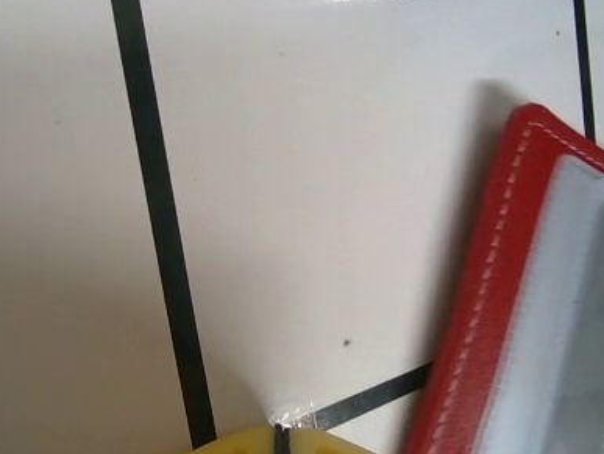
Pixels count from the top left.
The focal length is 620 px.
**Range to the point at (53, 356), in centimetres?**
It's roughly 7.7 cm from the lens.

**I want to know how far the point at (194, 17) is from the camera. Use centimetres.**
I'd say 8.6 cm.

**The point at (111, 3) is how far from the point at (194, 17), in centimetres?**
Roughly 1.2 cm.

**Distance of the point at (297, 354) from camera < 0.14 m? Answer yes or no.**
Yes

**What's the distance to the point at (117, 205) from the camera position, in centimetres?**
Depth: 8.1 cm.

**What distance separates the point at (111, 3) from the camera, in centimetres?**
The point at (111, 3) sits about 8.0 cm away.

